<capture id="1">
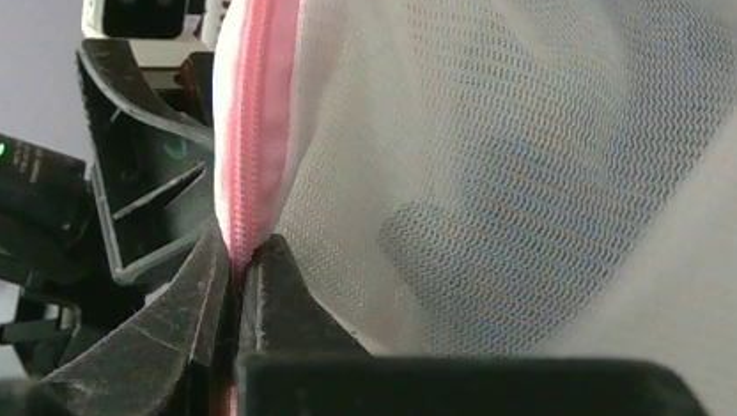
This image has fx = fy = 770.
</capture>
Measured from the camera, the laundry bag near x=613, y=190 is 14.4 centimeters away.
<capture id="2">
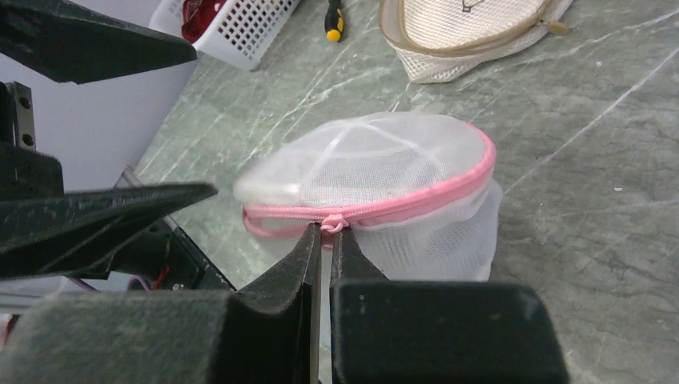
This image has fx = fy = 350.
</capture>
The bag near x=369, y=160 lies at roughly 16.2 centimeters from the camera.
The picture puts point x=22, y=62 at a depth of 16.3 centimeters.
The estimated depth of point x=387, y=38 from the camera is 35.2 centimeters.
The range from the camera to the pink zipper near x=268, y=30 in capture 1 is 12.1 centimeters.
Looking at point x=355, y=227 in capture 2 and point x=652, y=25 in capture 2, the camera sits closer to point x=355, y=227 in capture 2.
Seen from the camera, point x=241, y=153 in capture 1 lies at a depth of 12.2 centimeters.
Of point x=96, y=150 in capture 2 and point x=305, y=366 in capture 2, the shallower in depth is point x=305, y=366 in capture 2.
